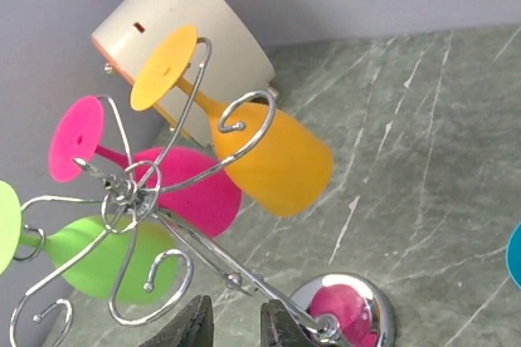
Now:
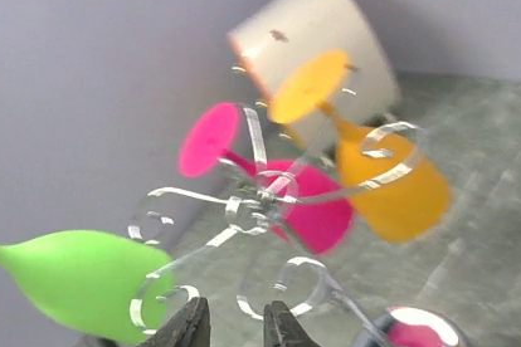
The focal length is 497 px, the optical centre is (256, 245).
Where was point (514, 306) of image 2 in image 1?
[417, 249]
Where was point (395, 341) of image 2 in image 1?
[316, 311]
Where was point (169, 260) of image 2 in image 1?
[47, 274]
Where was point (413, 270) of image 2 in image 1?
[320, 236]
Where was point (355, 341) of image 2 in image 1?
hidden
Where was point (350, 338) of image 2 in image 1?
hidden
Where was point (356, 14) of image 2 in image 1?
out of view
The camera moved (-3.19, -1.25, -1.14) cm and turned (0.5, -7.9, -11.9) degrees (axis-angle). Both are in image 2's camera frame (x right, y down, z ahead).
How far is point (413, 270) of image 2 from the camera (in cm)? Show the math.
Same point in image 1: (320, 236)
Lens distortion: small
With the camera's turn undone = (320, 236) rotated by (-0.5, 7.9, 11.9) degrees = (391, 261)
Shift in x = 391 - 413 = -22 px
Pixels from centre = 391 - 256 = 135 px
Depth = (focal length * move right - pixels from centre * move ahead) / shift = (497 * (-3.19) - 135 * (-1.14)) / (-22) = (-1585.43 - (-153.9)) / (-22) = -1431.53 / (-22) = 65.1 cm
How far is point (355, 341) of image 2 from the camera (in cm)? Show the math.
Same point in image 1: hidden, so can't triangulate
Estimated depth: about 62.4 cm
